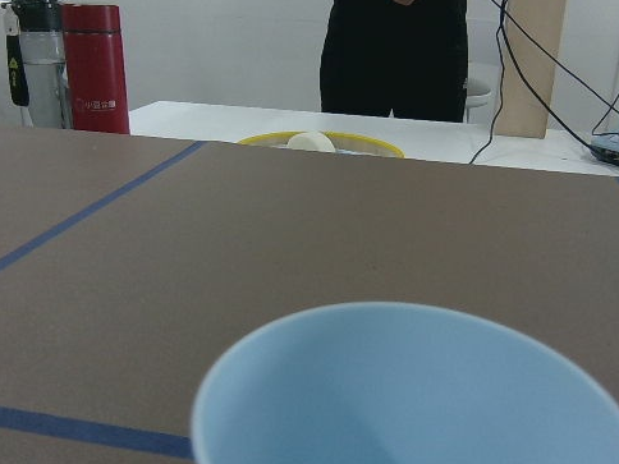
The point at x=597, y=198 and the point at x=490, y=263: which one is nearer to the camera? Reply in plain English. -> Looks like the point at x=490, y=263.
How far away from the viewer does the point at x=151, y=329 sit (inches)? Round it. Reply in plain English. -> 11 inches or so.
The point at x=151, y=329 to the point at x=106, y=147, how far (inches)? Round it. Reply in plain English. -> Approximately 13 inches.
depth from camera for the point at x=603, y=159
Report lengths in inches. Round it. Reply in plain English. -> 38 inches, roughly.
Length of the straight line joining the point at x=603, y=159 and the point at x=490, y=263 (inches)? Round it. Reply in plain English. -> Around 28 inches.
